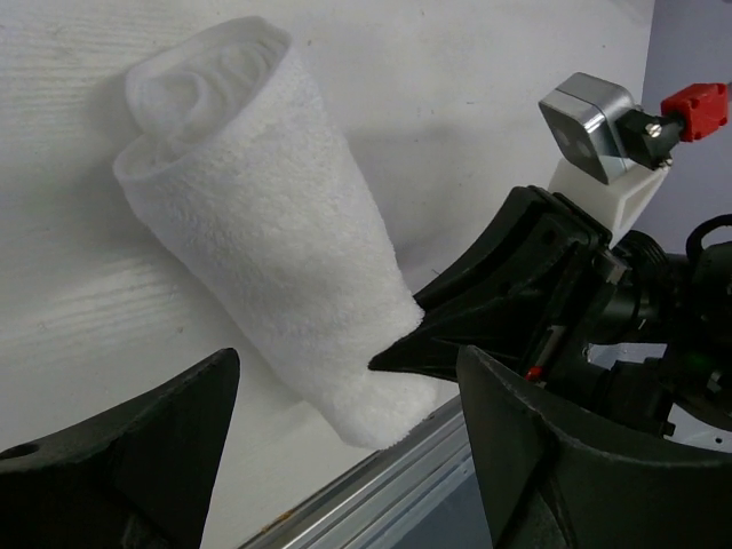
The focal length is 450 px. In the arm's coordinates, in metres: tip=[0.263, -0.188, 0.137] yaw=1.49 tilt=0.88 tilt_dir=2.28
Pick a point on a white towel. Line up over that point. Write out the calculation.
White towel: at (240, 174)
Where the gripper would land: (249, 301)
Error right in the picture ≈ -0.010 m
Error up in the picture ≈ 0.056 m
Picture right, in the arm's axes = (cos(yaw), sin(yaw)) = (cos(1.49), sin(1.49)) = (0.081, 0.997)
Picture up, in the arm's axes = (-sin(yaw), cos(yaw)) = (-0.997, 0.081)
Move = error right × picture right + error up × picture up = -0.010 × (0.081, 0.997) + 0.056 × (-0.997, 0.081) = (-0.057, -0.005) m
Goal = tip + move = (0.263, -0.188) + (-0.057, -0.005) = (0.206, -0.193) m
Distance to move = √((-0.057)² + (-0.005)²) = 0.057 m
Lined up before the move (within 0.02 m)? 0.057 ≥ 0.02, so no
